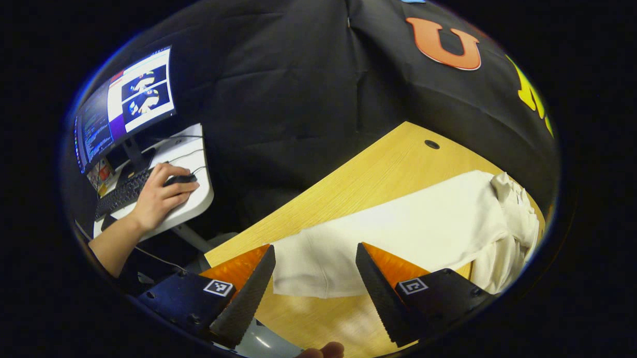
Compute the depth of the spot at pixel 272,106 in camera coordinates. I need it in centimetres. 64.7 cm
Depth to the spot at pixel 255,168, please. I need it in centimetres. 80.1 cm
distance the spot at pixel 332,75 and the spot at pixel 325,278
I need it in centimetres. 78.8 cm
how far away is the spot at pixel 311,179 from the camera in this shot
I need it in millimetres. 923 mm
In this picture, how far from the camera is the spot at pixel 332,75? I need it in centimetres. 60.0 cm
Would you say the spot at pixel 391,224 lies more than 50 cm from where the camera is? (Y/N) N
